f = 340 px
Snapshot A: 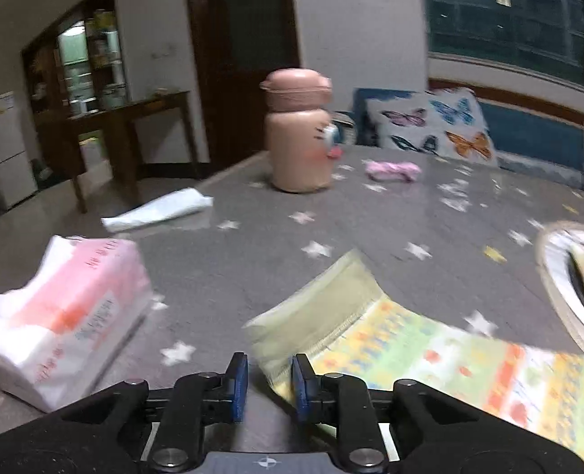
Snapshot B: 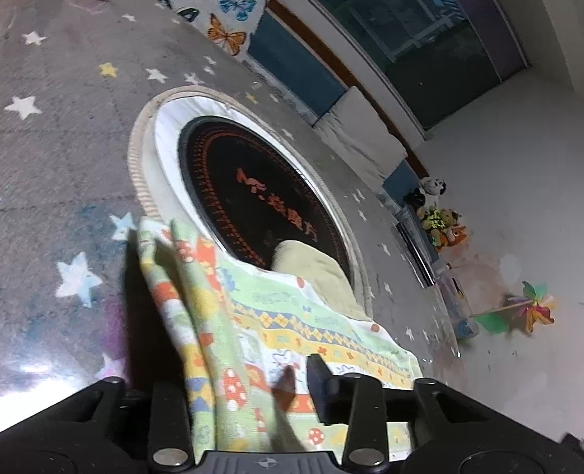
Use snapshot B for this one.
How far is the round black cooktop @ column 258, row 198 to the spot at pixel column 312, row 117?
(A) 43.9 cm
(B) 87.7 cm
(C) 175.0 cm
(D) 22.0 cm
C
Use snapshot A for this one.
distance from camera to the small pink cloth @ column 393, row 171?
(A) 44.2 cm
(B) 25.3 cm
A
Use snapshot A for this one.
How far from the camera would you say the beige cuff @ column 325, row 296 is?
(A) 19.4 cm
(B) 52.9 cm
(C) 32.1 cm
A
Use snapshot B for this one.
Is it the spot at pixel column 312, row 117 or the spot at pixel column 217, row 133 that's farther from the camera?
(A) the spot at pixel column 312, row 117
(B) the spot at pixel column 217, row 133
A
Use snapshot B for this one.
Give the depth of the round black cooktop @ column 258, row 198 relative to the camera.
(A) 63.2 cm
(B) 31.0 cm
B
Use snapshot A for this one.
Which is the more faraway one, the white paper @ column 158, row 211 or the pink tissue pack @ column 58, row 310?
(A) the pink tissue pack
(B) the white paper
B
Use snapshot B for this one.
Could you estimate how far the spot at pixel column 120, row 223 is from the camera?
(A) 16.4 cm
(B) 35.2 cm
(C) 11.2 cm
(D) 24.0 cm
A
